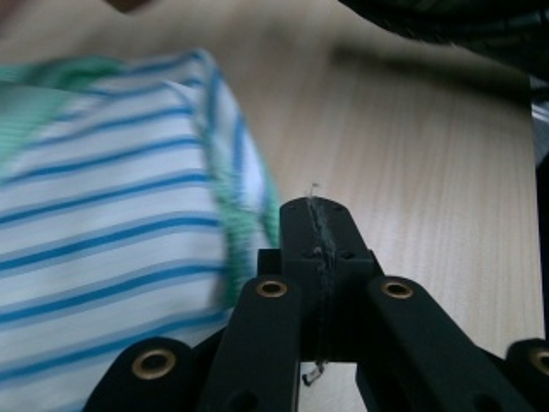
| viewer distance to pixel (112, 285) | 13.5 centimeters |
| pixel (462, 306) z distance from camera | 15.7 centimeters |
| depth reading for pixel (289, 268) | 7.5 centimeters |
